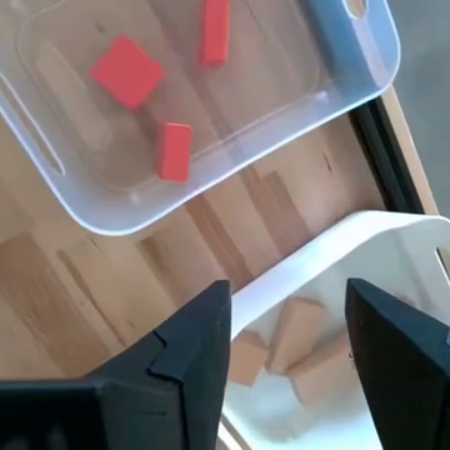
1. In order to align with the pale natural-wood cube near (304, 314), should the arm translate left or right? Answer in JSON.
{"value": "right"}
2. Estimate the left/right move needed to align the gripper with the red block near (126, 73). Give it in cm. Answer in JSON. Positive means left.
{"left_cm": 8.4}
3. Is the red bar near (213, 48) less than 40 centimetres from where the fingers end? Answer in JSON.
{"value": true}
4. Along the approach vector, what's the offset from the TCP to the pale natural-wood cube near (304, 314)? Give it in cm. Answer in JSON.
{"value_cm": 18.0}
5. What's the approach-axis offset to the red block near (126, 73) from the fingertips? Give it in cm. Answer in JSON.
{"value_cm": 15.1}
